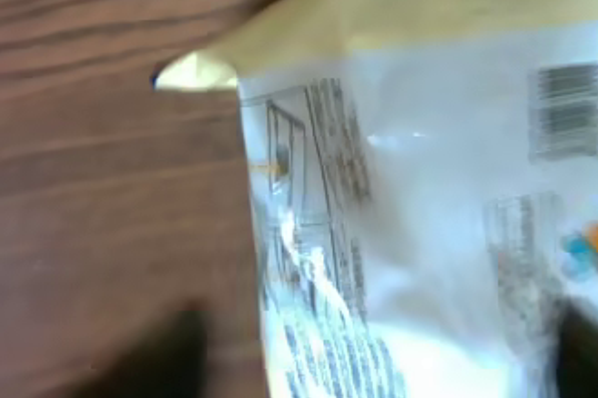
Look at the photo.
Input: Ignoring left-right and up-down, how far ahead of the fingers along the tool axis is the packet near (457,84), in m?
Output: approx. 0.032 meters
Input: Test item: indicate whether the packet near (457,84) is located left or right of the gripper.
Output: right
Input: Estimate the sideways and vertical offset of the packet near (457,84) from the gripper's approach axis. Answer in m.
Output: 0.015 meters right; 0.029 meters up
